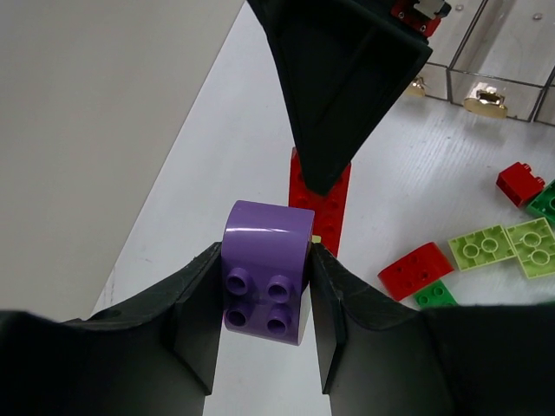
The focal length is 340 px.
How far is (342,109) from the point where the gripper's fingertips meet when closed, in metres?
0.071

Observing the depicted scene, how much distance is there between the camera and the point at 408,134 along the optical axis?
1.260 ft

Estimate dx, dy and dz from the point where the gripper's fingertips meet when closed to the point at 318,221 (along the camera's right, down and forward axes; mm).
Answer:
(27, -12, 36)

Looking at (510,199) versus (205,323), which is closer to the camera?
(205,323)

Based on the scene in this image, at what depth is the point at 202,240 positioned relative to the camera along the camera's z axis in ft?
1.597

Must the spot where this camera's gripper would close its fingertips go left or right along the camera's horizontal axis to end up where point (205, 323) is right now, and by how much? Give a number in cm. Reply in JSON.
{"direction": "left", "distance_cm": 1.7}

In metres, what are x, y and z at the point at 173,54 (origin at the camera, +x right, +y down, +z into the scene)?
(-0.157, -0.233, 0.495)

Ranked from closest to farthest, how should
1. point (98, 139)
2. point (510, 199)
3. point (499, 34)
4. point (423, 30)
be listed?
point (423, 30), point (510, 199), point (499, 34), point (98, 139)

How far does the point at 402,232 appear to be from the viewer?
1.194ft

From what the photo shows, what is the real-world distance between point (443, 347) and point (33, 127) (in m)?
0.485

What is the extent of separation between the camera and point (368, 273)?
370mm

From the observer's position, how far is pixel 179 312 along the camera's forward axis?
79 millimetres

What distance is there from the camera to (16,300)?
45.5cm

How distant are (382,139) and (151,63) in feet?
1.099

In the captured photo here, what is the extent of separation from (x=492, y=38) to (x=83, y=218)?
1.852 ft

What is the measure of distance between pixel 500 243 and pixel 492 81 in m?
0.145

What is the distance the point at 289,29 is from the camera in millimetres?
140

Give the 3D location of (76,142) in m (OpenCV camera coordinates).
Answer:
(-0.264, -0.092, 0.437)

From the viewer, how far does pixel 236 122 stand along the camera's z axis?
506 millimetres

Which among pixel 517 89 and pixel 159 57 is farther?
pixel 159 57

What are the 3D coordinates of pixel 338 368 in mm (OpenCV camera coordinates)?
(13, 35, 75)

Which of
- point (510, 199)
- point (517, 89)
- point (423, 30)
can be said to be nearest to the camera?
point (423, 30)

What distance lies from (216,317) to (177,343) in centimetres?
4.4

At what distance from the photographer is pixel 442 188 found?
1.165ft

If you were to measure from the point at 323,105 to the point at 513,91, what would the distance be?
0.799ft

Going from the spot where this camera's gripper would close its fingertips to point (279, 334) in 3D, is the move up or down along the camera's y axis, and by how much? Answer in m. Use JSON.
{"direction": "down", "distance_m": 0.030}

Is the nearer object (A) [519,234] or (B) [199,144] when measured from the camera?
(A) [519,234]
